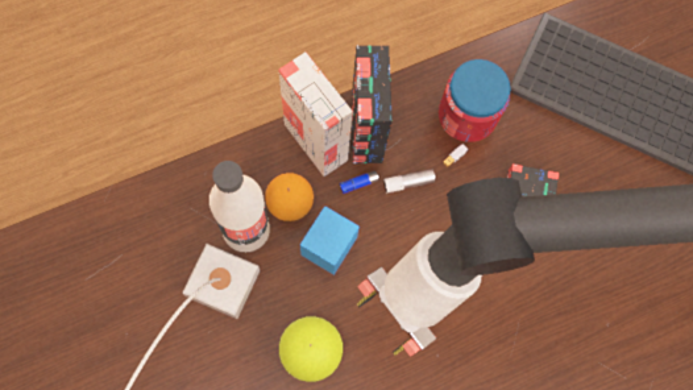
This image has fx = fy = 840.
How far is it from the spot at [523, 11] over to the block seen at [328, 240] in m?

1.354 m

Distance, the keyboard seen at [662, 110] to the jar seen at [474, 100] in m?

0.285 m

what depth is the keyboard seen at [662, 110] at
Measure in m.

1.128 m

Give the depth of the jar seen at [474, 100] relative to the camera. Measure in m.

1.035 m

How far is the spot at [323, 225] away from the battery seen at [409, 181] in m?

0.138 m

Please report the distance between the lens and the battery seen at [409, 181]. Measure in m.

1.088 m

